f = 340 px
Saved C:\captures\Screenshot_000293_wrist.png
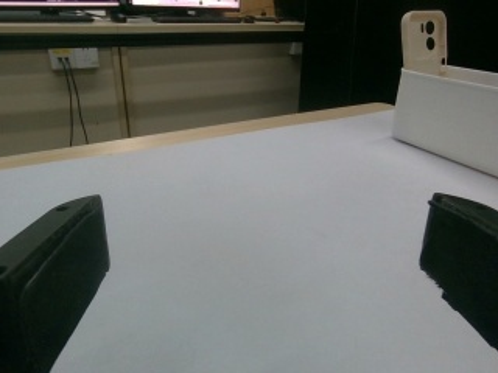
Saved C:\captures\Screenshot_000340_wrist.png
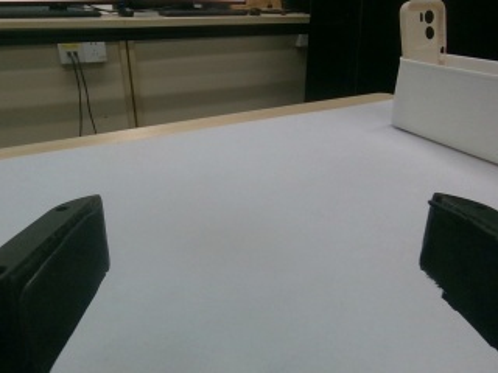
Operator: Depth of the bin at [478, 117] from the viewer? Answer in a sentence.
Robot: The camera sees the bin at [478, 117] at a depth of 39.5 cm.
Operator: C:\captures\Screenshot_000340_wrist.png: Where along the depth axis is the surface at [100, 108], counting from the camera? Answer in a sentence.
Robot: In camera coordinates, the surface at [100, 108] has a depth of 139.1 cm.
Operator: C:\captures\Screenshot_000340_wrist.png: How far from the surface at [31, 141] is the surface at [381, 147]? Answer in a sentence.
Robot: The direct distance between the surface at [381, 147] and the surface at [31, 141] works out to 135.3 cm.
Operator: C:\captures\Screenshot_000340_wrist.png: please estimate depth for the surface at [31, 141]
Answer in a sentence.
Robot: The surface at [31, 141] lies at roughly 129.8 cm from the camera.
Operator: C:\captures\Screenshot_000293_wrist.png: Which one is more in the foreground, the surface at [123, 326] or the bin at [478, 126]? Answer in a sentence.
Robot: In the depth comparison of the surface at [123, 326] and the bin at [478, 126], the closer one is the surface at [123, 326].
